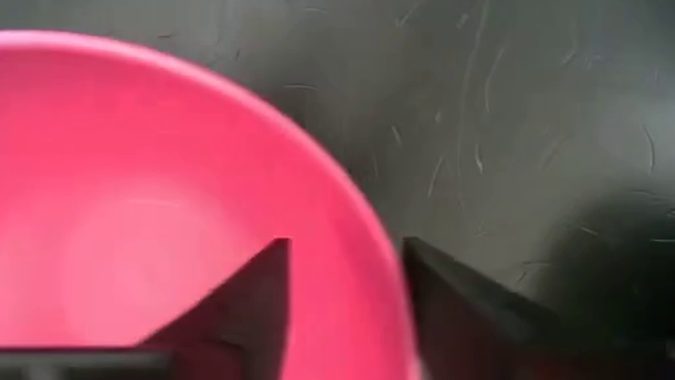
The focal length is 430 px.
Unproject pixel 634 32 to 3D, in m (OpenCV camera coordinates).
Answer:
(0.119, -0.063, 0.178)

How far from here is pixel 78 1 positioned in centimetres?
14.1

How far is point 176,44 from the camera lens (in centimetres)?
14.9

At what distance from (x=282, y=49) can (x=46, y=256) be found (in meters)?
0.105

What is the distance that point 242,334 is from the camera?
60mm

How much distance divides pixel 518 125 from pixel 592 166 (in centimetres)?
3.9

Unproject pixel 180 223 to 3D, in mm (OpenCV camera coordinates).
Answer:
(-52, 11, 137)

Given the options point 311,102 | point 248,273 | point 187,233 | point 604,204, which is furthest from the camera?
point 604,204

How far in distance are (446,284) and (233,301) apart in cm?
3.9

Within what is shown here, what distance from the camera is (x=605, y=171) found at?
18.8cm

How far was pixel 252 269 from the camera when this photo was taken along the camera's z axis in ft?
0.277

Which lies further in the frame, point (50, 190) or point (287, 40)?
point (287, 40)

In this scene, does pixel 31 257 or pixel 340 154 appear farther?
pixel 340 154

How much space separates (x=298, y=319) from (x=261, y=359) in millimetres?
59

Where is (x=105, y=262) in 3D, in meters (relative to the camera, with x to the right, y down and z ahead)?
(-0.077, 0.024, 0.137)

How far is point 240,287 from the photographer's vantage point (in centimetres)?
7.5

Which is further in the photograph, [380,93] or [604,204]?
[604,204]

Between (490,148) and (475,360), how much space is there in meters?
0.122

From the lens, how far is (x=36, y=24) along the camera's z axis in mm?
140

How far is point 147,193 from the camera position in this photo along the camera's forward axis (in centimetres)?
13.1

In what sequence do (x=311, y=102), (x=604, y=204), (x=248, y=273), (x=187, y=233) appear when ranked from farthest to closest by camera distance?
(x=604, y=204), (x=311, y=102), (x=187, y=233), (x=248, y=273)

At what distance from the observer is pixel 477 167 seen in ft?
0.585

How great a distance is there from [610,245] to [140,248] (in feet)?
0.639
